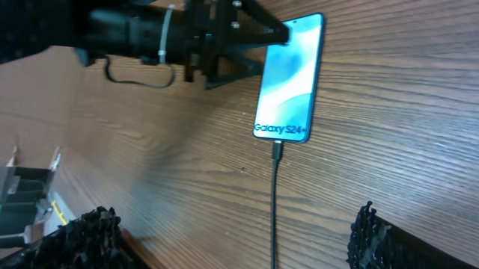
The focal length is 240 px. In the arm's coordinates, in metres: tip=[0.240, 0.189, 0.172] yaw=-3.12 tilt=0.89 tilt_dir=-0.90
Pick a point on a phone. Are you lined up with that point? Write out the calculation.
Phone: at (283, 119)
Spot straight below the gripper: (349, 205)
Offset right in the image: about -0.064 m
Offset up in the image: about 0.098 m
Image right, in the arm's axes = (cos(yaw), sin(yaw)) = (cos(-3.12), sin(-3.12)) = (-1.000, -0.022)
Image up, in the arm's axes = (-sin(yaw), cos(yaw)) = (0.022, -1.000)
Move = offset right * image right + offset up * image up = -0.064 * (-1.000, -0.022) + 0.098 * (0.022, -1.000) = (0.066, -0.097) m
Target = tip + move = (0.240, 0.189) + (0.066, -0.097) = (0.306, 0.092) m
Length of the move = sqrt(0.066^2 + (-0.097)^2) = 0.117 m
Lined up (within 0.02 m)? 0.117 >= 0.02, so no
